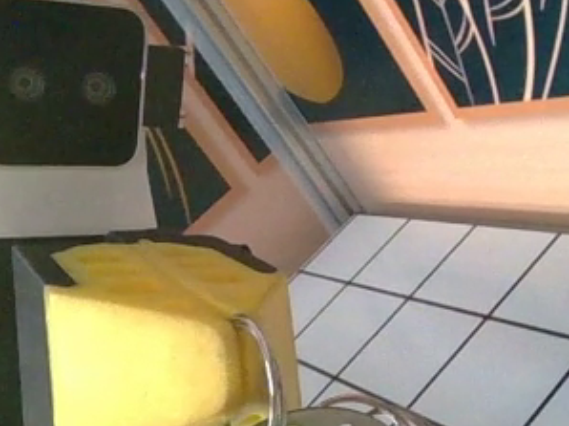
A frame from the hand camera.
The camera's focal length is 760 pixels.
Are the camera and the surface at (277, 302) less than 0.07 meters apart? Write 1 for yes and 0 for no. 0
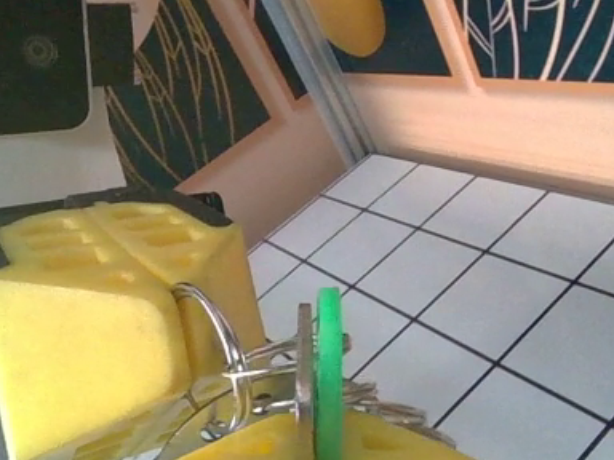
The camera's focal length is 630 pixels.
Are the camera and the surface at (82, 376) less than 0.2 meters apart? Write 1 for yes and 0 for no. 1
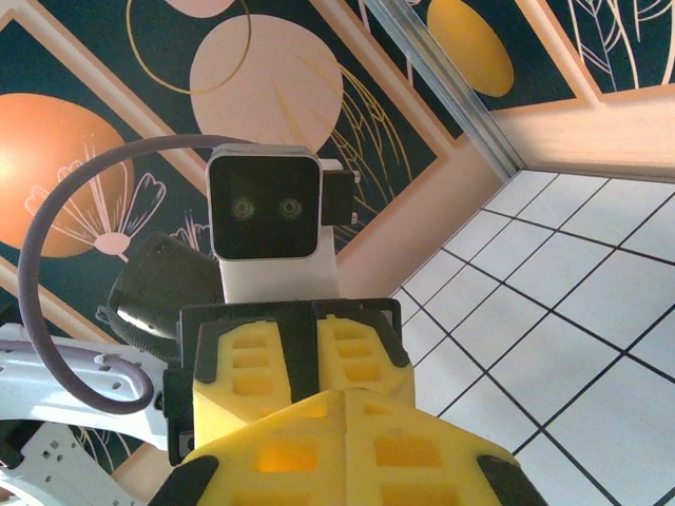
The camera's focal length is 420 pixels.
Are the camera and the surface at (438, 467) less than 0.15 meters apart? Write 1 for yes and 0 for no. 1
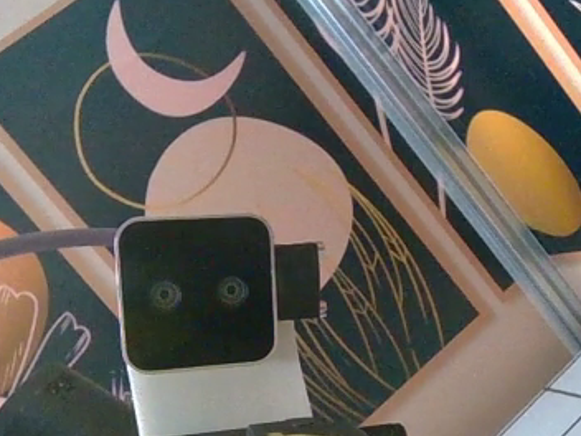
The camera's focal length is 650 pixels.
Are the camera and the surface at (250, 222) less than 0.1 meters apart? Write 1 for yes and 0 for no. 0
